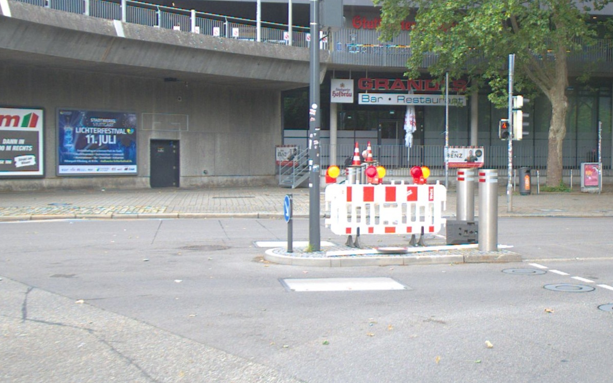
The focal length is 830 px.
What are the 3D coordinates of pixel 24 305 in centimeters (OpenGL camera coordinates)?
(-303, -117, -933)

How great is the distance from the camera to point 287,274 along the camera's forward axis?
38.7 ft

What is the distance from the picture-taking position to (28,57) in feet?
103

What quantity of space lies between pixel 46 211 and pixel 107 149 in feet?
36.7

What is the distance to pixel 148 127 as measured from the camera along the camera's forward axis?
38.4m

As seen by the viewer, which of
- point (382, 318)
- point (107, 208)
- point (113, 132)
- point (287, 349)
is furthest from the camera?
point (113, 132)

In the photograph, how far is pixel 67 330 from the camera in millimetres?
7929

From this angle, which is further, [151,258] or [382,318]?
[151,258]

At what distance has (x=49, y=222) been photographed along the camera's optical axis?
23053mm

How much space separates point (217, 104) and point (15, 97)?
9.66m

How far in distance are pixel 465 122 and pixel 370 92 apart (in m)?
5.55

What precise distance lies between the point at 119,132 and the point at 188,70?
450 cm

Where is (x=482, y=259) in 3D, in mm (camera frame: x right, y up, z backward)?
(2802, -1038, -13134)

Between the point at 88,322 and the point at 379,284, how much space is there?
4090 millimetres

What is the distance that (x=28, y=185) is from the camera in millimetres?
34987

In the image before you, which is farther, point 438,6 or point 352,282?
point 438,6

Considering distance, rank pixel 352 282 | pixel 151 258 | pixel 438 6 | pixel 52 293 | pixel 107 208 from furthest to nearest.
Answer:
pixel 438 6
pixel 107 208
pixel 151 258
pixel 352 282
pixel 52 293

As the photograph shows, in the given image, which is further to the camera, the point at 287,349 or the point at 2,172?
the point at 2,172

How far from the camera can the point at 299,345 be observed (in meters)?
7.30

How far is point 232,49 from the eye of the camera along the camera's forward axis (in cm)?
3541

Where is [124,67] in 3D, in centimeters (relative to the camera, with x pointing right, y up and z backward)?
(-727, 473, -3409)

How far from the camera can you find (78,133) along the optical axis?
36.1 m

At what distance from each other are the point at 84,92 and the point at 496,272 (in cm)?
2758
